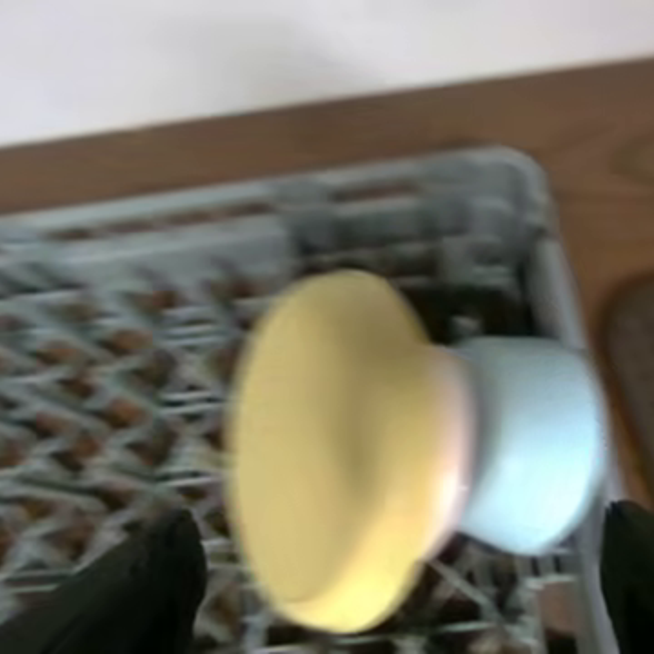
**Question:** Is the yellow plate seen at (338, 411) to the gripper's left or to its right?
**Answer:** left

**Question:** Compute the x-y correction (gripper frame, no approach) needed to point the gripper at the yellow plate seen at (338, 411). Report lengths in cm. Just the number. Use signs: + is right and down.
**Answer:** (-2.3, +8.1)

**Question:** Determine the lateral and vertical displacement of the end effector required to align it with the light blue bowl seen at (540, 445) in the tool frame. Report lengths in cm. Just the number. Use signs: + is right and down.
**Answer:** (+7.1, +9.8)

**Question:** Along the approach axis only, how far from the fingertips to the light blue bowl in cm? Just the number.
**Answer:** 15.2

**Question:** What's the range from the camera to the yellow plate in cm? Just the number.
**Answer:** 27.1

